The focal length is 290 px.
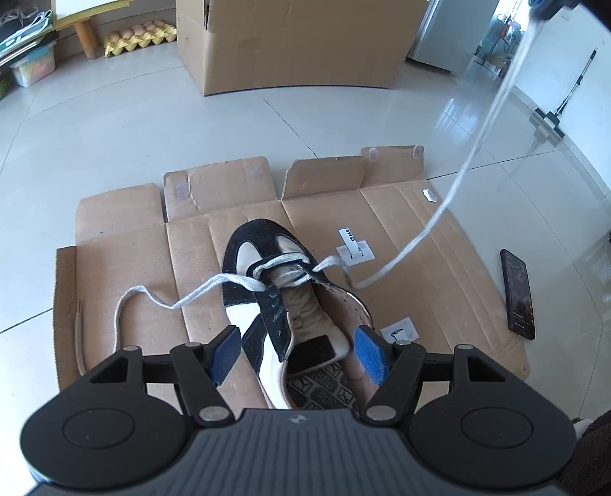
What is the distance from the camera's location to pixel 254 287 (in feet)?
0.752

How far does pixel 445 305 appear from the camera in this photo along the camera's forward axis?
34.2cm

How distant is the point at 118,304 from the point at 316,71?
63.0cm

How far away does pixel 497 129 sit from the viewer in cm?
85.1

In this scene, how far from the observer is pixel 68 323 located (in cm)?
22.2

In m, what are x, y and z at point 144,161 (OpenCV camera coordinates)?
(-0.239, -0.159, 0.376)

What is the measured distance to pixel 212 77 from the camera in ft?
1.528

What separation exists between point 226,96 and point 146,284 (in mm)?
442

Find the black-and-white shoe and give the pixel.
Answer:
(283, 301)

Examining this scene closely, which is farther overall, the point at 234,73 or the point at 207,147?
the point at 234,73

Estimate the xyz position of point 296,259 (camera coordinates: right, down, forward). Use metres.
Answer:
(-0.001, -0.003, 0.254)

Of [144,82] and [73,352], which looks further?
[144,82]

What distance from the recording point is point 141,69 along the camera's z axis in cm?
55.6

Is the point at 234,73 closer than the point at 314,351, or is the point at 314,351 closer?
the point at 314,351

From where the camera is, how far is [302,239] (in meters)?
0.351

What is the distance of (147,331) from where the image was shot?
25.4 cm

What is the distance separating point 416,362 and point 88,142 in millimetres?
576

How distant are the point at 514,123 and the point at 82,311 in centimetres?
179.6

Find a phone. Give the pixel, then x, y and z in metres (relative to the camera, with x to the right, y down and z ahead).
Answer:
[518,294], at (0.375, 0.053, 0.374)
